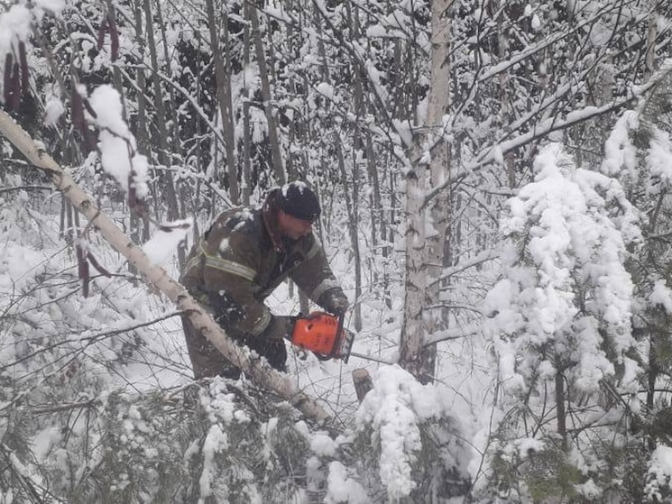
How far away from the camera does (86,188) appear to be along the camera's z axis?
27.7 ft

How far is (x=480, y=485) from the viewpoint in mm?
2163

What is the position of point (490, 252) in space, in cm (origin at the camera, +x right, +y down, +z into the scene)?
(103, 1, 366)

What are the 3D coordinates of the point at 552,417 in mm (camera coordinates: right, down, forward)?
(919, 705, 2323)

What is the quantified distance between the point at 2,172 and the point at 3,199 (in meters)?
1.42

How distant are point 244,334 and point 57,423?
4.15 feet

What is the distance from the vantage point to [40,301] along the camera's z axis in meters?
4.15

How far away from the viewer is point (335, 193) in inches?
412

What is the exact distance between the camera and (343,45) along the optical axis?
3391 millimetres

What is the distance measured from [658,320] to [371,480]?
1.37m

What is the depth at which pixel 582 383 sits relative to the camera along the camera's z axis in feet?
6.61

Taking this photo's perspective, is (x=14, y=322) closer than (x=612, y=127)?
No

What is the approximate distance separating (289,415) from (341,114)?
7.80ft

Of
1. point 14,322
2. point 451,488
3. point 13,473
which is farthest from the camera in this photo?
point 14,322

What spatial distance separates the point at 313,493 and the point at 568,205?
5.75ft

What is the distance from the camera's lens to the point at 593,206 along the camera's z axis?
213 centimetres

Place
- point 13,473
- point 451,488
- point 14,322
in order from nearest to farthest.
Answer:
1. point 13,473
2. point 451,488
3. point 14,322

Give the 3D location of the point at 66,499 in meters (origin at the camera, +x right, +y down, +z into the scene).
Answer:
(-1.12, 1.02, 2.26)

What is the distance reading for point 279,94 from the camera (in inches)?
318

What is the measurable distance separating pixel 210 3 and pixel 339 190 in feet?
15.1

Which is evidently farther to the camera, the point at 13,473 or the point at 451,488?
the point at 451,488

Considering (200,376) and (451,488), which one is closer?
(451,488)

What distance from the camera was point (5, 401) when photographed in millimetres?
2438
